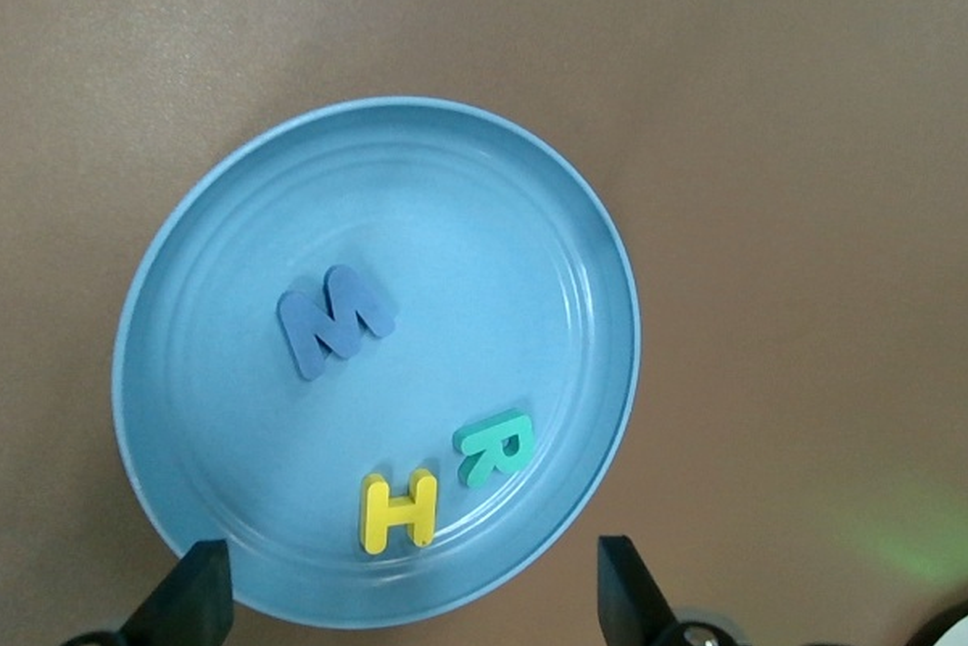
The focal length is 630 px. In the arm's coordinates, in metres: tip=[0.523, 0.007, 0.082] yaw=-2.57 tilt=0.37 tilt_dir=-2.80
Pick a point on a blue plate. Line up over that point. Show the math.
Blue plate: pixel (472, 236)
Going straight down, the gripper lands at: (347, 430)
Gap right in the image ≈ 0.053 m
Gap up in the image ≈ 0.074 m
Image right, in the arm's axes = (cos(yaw), sin(yaw)) = (cos(-2.57), sin(-2.57)) = (-0.841, -0.541)
Image up, in the arm's axes = (-sin(yaw), cos(yaw)) = (0.541, -0.841)
Move = gap right * image right + gap up * image up = 0.053 * (-0.841, -0.541) + 0.074 * (0.541, -0.841) = (-0.005, -0.091) m
Goal = tip + move = (0.523, 0.007) + (-0.005, -0.091) = (0.518, -0.084) m
Distance to move = sqrt((-0.005)^2 + (-0.091)^2) = 0.091 m
Lined up already (within 0.02 m)? 0.091 >= 0.02, so no
